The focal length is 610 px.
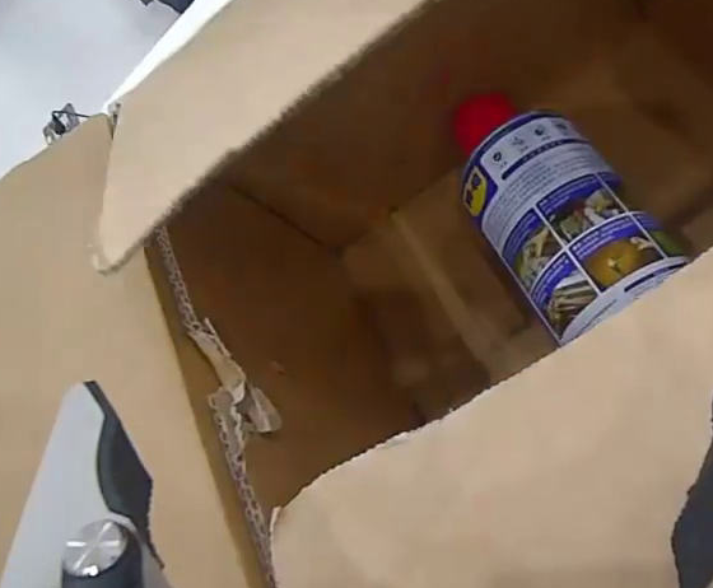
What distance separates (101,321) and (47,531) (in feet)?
0.443

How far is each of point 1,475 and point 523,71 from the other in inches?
11.33

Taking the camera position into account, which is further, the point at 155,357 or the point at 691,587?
the point at 155,357

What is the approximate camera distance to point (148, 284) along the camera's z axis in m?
0.216

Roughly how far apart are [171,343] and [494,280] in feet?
0.595

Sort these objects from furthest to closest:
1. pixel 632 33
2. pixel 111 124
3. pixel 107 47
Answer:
pixel 107 47 > pixel 632 33 > pixel 111 124

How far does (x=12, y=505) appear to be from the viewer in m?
0.198

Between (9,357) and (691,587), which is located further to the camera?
(9,357)

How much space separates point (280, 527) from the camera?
154 millimetres

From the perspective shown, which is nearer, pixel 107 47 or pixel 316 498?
pixel 316 498

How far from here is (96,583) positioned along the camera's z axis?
78mm

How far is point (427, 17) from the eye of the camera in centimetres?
27.6

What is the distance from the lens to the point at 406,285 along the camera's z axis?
353 millimetres

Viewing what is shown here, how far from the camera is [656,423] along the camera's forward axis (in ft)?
0.369

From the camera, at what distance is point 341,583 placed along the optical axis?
5.44 inches

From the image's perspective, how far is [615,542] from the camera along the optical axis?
10.9cm

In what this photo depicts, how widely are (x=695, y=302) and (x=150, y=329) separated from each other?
163 millimetres

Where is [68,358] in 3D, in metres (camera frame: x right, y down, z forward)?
(-0.097, 0.022, 0.216)

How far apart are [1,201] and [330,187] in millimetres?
145

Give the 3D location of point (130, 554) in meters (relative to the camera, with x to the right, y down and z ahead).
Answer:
(-0.030, 0.035, 0.082)

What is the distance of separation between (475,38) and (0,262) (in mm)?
224

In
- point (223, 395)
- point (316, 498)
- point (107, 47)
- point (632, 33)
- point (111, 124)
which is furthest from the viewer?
point (107, 47)

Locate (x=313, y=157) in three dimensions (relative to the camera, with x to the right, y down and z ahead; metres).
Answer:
(-0.022, -0.066, 0.314)
